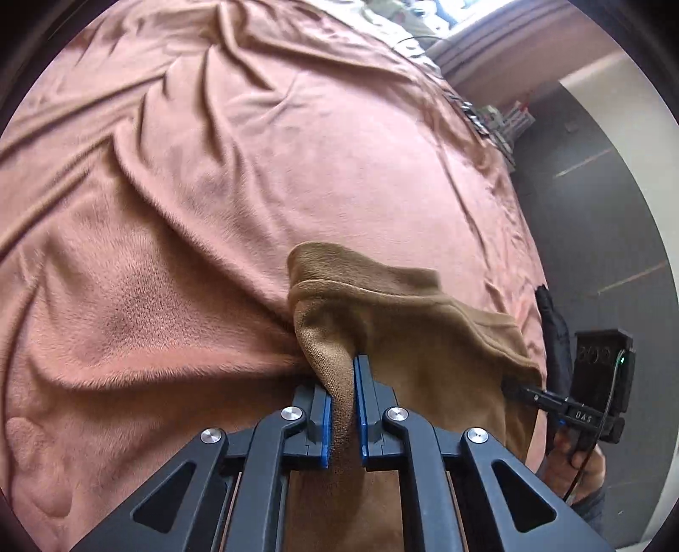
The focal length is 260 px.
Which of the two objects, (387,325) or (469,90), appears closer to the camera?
(387,325)

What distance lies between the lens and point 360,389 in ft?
0.311

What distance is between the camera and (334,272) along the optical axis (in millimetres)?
118

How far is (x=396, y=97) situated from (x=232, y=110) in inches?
12.04

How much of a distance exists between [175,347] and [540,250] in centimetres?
168.6

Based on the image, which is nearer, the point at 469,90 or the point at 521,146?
the point at 469,90

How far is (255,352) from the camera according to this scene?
0.387 ft

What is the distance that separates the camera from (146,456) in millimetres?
71

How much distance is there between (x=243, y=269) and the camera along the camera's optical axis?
0.407ft

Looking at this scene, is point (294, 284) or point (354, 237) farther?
point (354, 237)

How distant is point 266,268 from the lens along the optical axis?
136 mm

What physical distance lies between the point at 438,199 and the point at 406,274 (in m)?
0.202

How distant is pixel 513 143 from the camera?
124.5 centimetres

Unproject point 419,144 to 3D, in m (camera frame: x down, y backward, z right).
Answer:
(-0.215, -0.322, 0.111)

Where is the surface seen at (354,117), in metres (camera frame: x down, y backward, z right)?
(-0.198, -0.248, 0.014)

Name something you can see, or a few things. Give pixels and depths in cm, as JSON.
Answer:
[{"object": "pink bed cover", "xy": [212, 191], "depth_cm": 12.8}, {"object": "brown fleece garment", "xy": [408, 323], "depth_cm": 12.9}, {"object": "cluttered shelf", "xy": [505, 128], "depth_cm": 113.0}]

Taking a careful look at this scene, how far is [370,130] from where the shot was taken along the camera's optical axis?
258mm

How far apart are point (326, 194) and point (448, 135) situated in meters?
0.380
